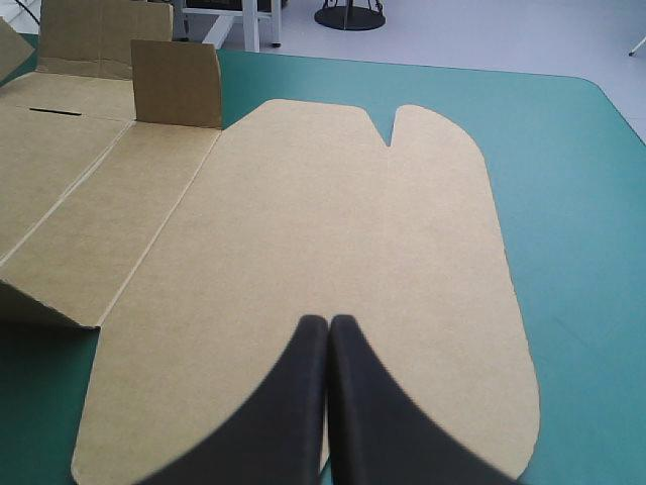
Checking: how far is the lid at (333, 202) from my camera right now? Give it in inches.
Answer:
17.7 in
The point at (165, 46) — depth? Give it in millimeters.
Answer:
476 mm
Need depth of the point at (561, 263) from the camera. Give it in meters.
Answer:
0.404 m
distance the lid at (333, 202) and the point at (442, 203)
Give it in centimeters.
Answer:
10.1 cm
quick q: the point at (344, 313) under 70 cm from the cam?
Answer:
Yes
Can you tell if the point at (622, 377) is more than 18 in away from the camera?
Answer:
No
